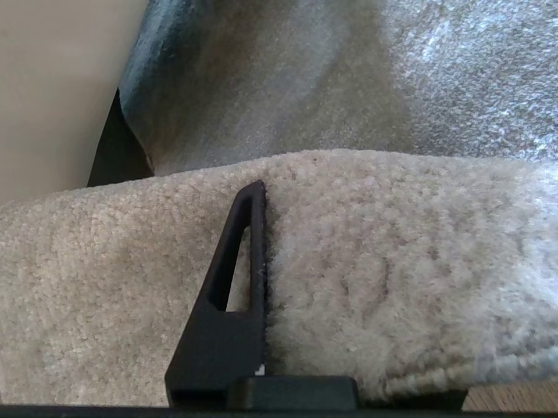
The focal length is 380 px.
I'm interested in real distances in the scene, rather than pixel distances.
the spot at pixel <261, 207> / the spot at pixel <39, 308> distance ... 105 millimetres
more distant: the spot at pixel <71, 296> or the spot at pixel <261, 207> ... The spot at pixel <71, 296>
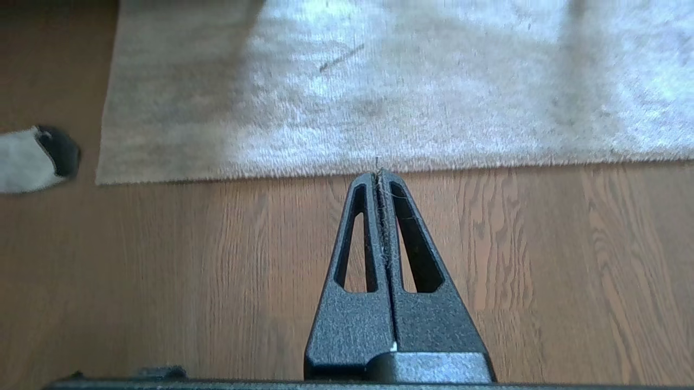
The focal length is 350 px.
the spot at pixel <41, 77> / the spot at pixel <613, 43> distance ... 1261 millimetres
